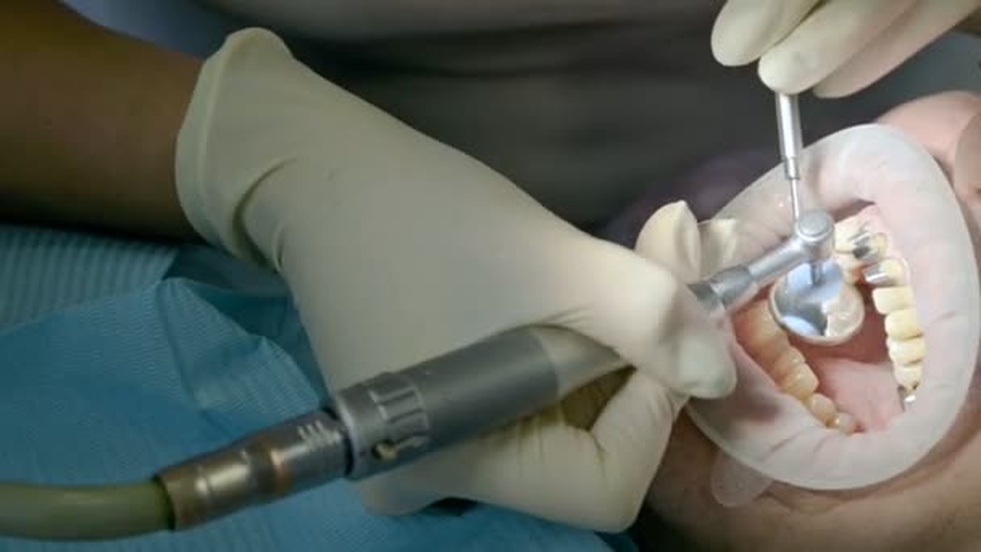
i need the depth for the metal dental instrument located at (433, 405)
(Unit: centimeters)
42.2 cm
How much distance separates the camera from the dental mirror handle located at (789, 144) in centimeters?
51.1 cm
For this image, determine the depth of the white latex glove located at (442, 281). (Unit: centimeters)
47.2 cm
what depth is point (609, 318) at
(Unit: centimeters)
46.1 cm
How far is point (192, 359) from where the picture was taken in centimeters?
50.1 cm
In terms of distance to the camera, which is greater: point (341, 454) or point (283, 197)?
point (283, 197)
